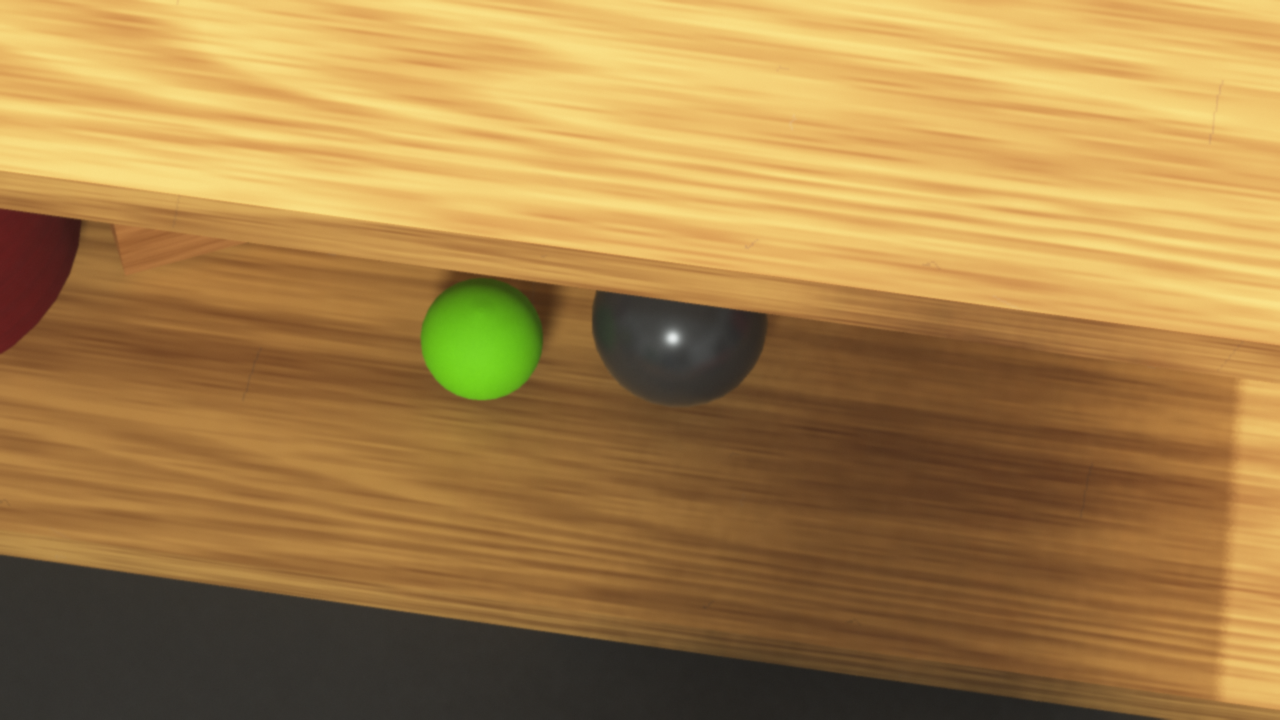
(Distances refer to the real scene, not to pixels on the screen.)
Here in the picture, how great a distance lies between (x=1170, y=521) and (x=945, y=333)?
6.70 inches

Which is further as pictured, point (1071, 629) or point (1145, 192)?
point (1071, 629)

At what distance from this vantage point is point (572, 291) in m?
0.797

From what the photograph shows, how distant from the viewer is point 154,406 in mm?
781

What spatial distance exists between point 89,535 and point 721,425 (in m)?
0.145

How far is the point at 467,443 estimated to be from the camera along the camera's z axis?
779 millimetres

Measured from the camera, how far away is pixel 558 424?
0.781 metres

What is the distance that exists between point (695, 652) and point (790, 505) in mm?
39

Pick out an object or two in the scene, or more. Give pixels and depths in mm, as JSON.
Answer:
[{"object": "ball", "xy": [481, 339], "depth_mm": 761}]

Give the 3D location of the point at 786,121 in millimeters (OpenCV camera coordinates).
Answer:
(27, -44, 628)

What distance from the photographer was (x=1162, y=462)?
2.564 ft

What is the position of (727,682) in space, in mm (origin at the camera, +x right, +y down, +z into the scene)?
(20, 72, 769)

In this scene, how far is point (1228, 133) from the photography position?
2.064 ft

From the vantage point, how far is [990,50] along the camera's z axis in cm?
63.6

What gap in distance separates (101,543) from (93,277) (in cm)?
6.8

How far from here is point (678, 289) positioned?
2.041ft

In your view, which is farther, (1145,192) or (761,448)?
(761,448)
